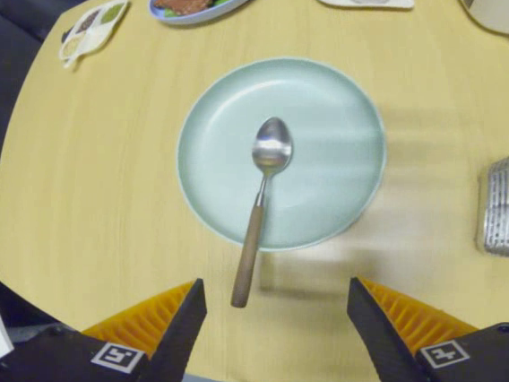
What's the pale green plate's width? In inches, please. Leave out the unit. 8.0
Tell which is farther away: the small sauce dish or the pale green plate. small sauce dish
Need depth of the spoon from the camera. In inches, please. Leave out the unit. 9.9
